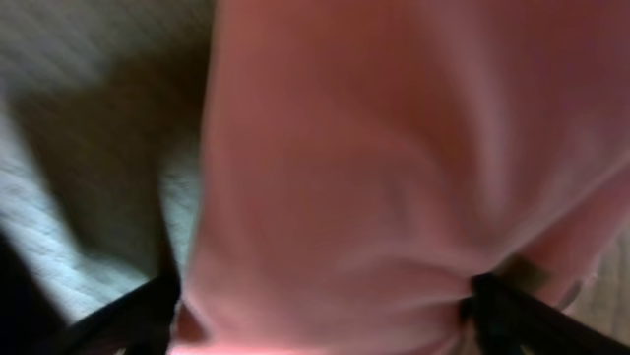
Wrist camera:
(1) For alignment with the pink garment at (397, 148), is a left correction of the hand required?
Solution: No.
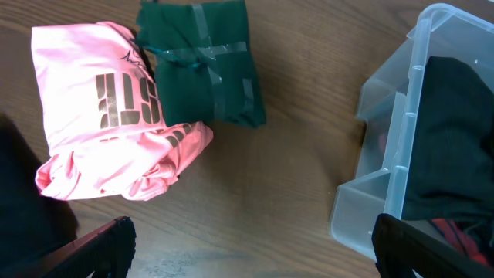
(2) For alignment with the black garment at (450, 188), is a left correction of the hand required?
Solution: No.
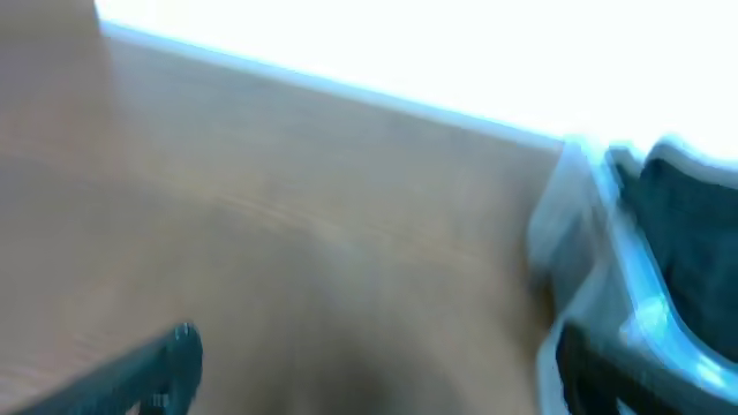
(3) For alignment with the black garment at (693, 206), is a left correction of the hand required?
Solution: No.
